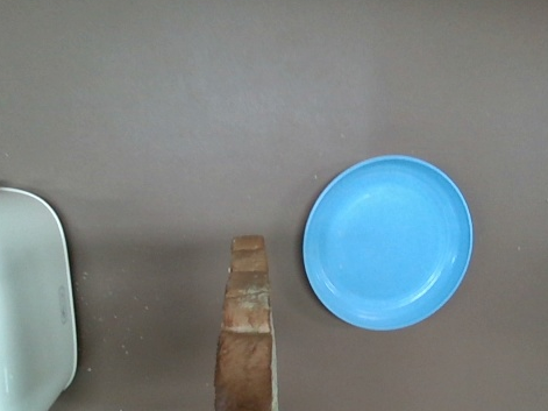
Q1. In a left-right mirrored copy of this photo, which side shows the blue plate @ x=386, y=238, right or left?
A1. left

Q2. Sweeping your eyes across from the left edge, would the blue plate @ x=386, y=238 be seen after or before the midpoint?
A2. after

